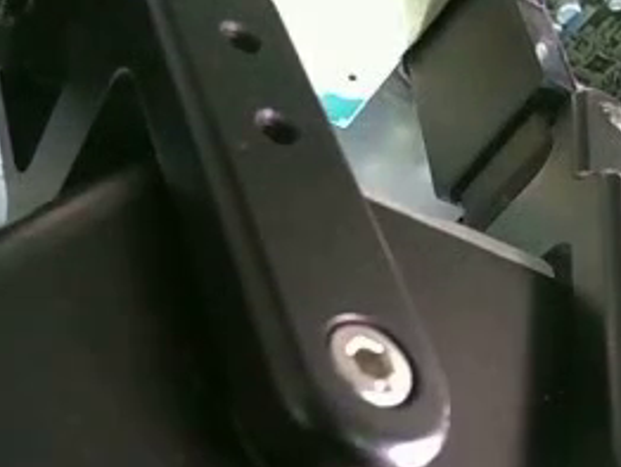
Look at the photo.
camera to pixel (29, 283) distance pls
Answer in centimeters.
7.3 cm

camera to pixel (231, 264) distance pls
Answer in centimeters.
7.6 cm

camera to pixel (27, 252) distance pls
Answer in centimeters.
7.6 cm

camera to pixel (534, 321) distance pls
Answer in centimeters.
10.0 cm

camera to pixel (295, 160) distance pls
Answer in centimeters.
8.7 cm

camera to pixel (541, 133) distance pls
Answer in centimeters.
14.8 cm

